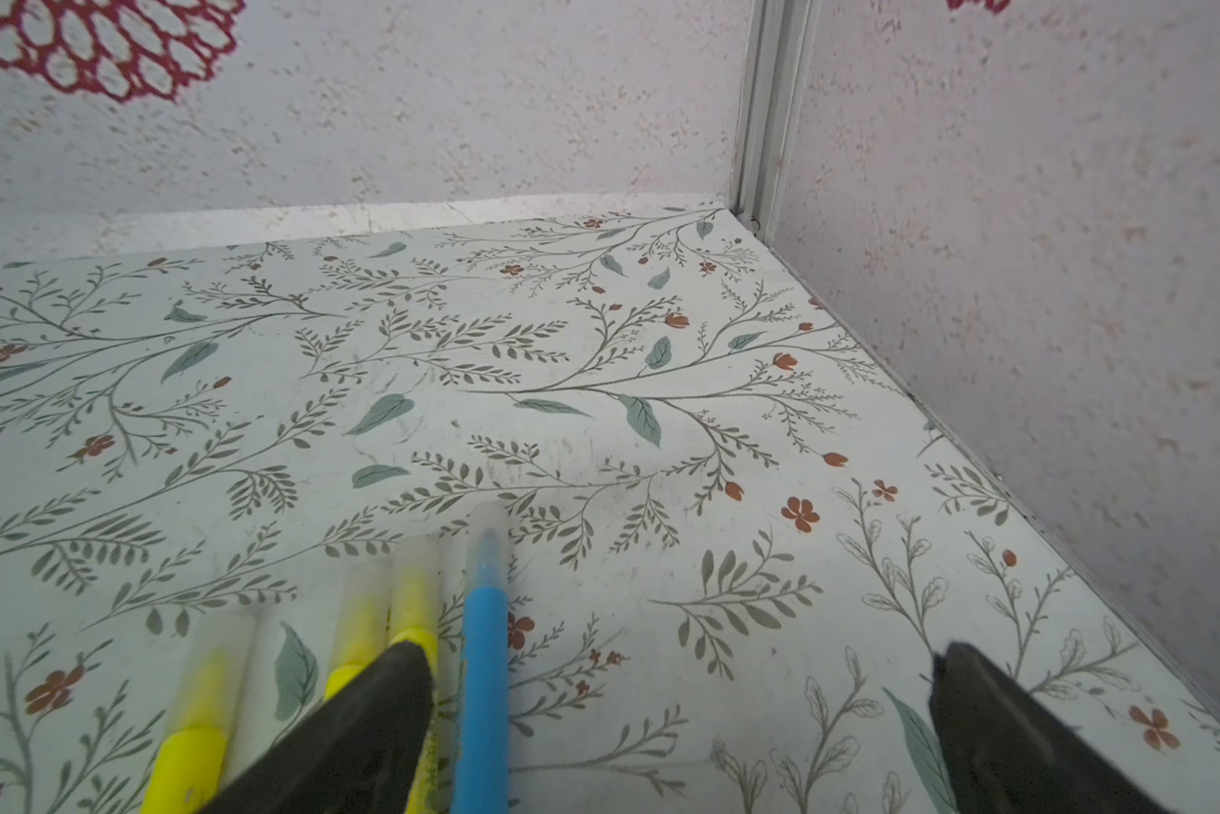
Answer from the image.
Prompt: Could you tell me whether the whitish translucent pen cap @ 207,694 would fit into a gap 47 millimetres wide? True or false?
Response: True.

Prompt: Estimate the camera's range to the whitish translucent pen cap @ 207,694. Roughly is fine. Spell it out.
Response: One hundred sixty-one millimetres.

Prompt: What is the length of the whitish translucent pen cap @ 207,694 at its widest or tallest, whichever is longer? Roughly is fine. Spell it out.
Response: Thirty-six millimetres.

